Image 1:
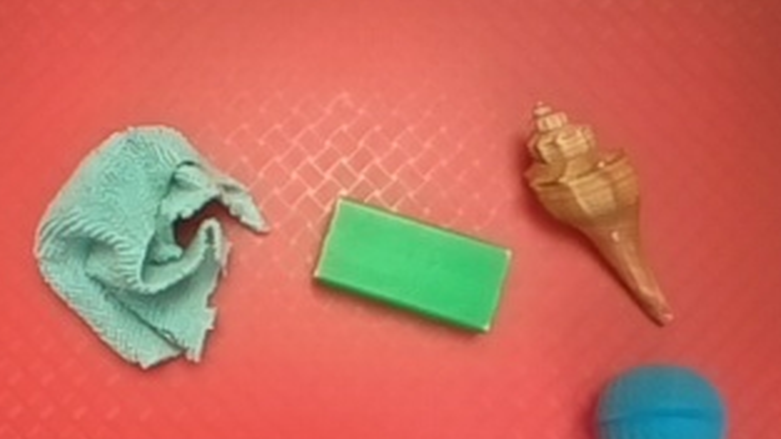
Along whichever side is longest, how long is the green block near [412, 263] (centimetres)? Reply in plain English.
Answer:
Based on the photo, the length of the green block near [412, 263] is estimated at 6.0 centimeters.
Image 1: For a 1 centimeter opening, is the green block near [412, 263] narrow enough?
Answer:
no
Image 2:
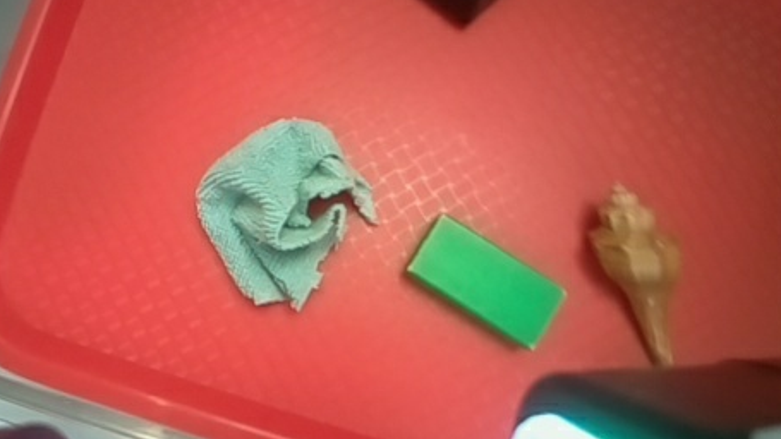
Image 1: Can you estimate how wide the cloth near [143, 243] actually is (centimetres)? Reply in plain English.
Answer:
For the cloth near [143, 243], the width is 6.1 centimeters.
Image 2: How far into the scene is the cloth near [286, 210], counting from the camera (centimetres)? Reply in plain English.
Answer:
From the lens, the cloth near [286, 210] is about 21.9 centimeters away.
